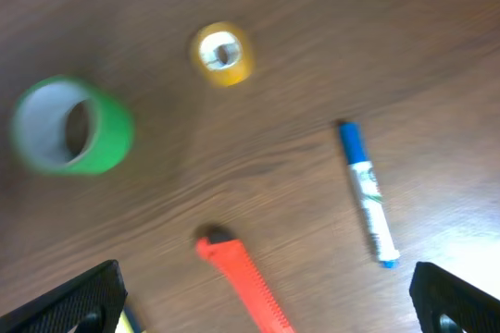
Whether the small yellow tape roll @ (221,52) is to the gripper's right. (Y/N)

N

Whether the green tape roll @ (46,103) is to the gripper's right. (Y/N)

N

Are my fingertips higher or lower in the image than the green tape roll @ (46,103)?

Lower

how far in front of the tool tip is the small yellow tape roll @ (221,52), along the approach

About 25.6 cm

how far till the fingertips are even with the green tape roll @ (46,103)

About 22.2 cm

